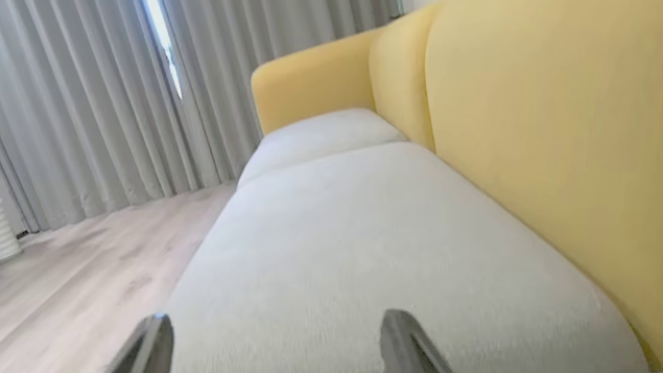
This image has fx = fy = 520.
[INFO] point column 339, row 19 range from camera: 11.3 ft
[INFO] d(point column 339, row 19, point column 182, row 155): 4.4 ft
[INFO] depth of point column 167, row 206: 10.7 ft
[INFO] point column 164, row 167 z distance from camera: 11.7 ft
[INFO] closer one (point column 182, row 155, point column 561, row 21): point column 561, row 21
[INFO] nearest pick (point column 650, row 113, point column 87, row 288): point column 650, row 113
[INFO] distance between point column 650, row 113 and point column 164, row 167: 11.2 ft
